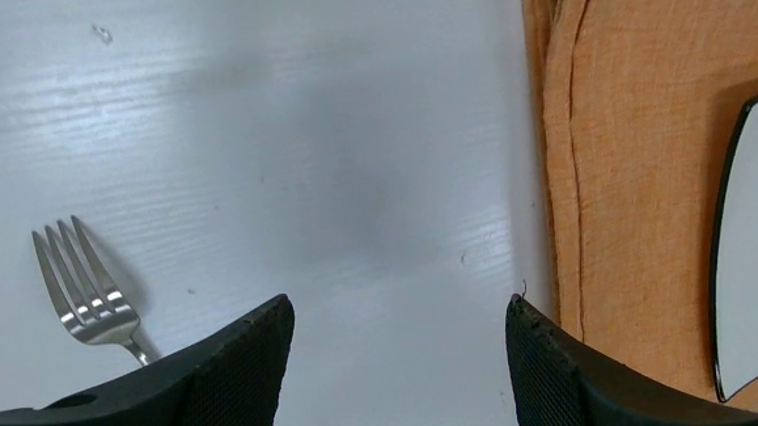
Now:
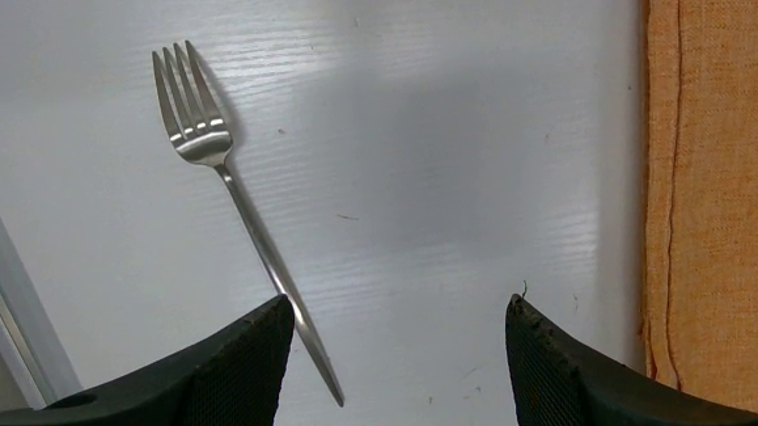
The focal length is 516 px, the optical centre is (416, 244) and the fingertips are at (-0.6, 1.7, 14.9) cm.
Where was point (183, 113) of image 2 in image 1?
[75, 292]
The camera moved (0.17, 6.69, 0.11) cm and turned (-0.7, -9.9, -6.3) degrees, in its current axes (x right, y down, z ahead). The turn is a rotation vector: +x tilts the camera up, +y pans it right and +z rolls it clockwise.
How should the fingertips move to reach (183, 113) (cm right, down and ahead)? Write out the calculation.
Same point in image 1: (75, 292)
Lens distortion: small
With the camera's turn undone = (75, 292) rotated by (0.7, 9.9, 6.3) degrees = (189, 252)
Disparity in y = 252 - 113 = 139 px
Pixels from centre = 252 - 244 = 8 px
Depth = (focal length · move down - pixels from centre · move ahead) / disparity = (516 · 6.69 - 8 · 0.11) / 139 = (3452.04 - 0.88) / 139 = 3451.16 / 139 = 24.8 cm
Right of the camera = (x - centre x) · depth / focal length = (183 - 416) · 24.8 / 516 = -11.2 cm
Down from the camera = (y - centre y) · depth / focal length = (113 - 244) · 24.8 / 516 = -6.3 cm
From the fingertips = (right, down, depth) - fingertips = (-11.2, -6.3, 24.8) - (-0.6, 1.7, 14.9) = (-10.6, -8.0, 9.9) cm
Between the fingers? no
